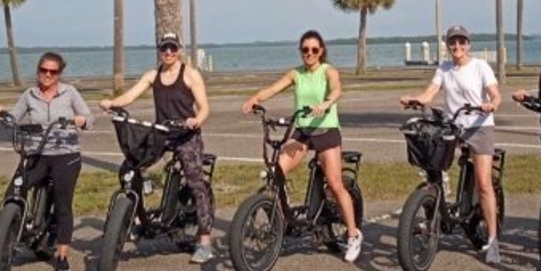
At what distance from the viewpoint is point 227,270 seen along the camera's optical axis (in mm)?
7790

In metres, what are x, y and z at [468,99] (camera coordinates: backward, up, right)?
(-7.60, 0.27, 1.51)

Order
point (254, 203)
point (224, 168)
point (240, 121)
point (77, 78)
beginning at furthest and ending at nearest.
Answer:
point (77, 78) > point (240, 121) > point (224, 168) > point (254, 203)

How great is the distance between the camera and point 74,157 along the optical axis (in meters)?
7.62

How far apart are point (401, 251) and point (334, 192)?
0.77 m

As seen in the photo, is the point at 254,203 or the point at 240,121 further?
the point at 240,121

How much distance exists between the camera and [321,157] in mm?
7609

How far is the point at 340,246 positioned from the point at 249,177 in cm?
535

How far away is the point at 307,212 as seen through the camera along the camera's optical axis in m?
7.79

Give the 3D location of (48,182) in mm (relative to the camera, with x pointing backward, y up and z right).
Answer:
(-7632, -349, -1662)

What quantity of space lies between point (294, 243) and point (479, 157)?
1978 millimetres

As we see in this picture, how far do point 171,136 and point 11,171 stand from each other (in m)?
7.78

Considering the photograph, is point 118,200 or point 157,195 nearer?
point 118,200

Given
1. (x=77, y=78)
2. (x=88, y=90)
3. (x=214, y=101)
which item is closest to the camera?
(x=214, y=101)

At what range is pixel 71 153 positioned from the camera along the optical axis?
7.58 meters

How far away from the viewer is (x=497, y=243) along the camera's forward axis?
7655mm

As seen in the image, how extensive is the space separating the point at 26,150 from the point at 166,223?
1331mm

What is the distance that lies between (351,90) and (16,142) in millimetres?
32559

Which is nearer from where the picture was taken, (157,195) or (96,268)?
(96,268)

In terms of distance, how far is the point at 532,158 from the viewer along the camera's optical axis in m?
14.5

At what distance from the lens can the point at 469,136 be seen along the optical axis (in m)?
7.50

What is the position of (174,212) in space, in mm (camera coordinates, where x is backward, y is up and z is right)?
(-8216, -624, -773)

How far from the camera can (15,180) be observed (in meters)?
7.40
